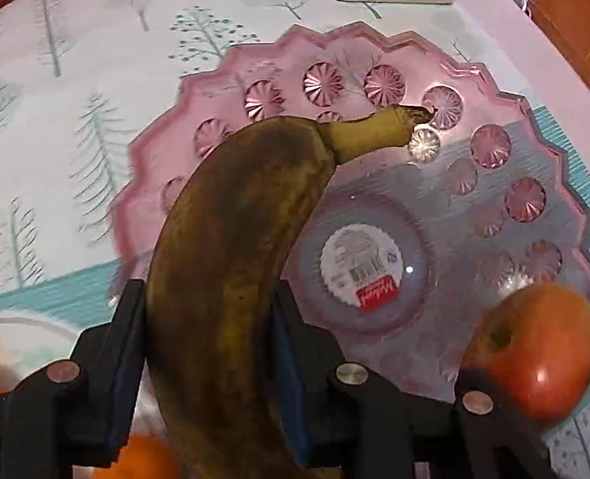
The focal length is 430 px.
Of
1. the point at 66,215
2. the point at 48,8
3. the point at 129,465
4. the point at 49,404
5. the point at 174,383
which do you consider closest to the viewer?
the point at 49,404

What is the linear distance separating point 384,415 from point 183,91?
0.206m

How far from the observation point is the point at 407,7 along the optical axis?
14.72 inches

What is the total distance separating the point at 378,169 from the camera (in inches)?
11.33

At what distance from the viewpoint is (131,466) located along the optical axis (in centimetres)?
18.0

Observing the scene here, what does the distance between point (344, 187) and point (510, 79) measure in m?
0.221

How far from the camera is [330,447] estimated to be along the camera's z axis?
0.071 meters

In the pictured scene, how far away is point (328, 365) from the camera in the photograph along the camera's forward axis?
0.087m

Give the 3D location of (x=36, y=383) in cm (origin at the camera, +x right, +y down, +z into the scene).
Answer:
(-4.6, 2.9, 6.6)

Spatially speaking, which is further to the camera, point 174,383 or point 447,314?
point 447,314

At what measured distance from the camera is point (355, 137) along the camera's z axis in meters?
0.125

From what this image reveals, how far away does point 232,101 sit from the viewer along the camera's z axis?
245 millimetres

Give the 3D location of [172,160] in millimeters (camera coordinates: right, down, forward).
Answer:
(-66, -42, 220)

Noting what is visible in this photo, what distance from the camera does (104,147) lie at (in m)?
0.283

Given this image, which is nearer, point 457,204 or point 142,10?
point 457,204

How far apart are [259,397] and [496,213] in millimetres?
222

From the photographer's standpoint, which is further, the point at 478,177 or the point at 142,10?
the point at 142,10

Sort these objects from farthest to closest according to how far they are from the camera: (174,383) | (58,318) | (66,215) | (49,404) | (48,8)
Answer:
(48,8) > (66,215) > (58,318) > (174,383) > (49,404)

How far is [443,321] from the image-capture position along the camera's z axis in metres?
0.251

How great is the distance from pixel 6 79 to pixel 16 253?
0.178 m

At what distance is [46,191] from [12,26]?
0.224 meters

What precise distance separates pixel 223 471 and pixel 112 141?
0.260 meters

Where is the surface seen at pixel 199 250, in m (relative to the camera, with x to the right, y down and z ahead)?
(-0.023, 0.003, 0.100)
